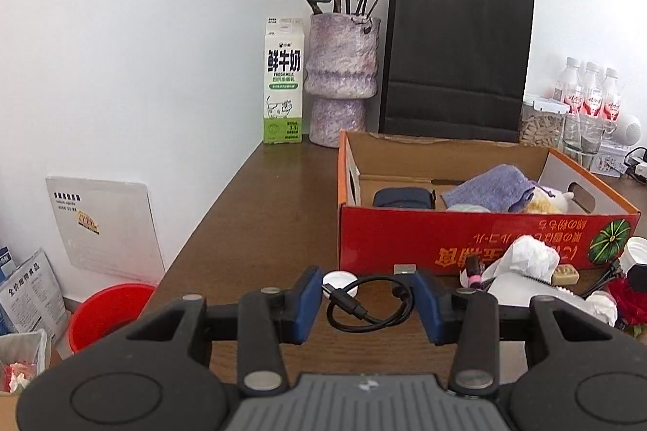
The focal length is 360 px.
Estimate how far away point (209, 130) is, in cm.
74.6
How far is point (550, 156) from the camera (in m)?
0.518
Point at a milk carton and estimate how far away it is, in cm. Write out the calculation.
Position in the image: (283, 80)
Endpoints: (264, 80), (302, 81)
Apparent size = √((302 - 264)² + (81 - 80)²) = 38 px
Real size ≈ 6.8 cm
Distance from the camera = focal length × real size / apparent size = 360 × 6.8 / 38 = 64.4 cm
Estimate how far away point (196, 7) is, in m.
0.637
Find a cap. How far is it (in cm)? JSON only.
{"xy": [643, 252], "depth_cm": 19.7}
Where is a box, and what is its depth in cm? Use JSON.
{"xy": [469, 237], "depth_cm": 30.5}
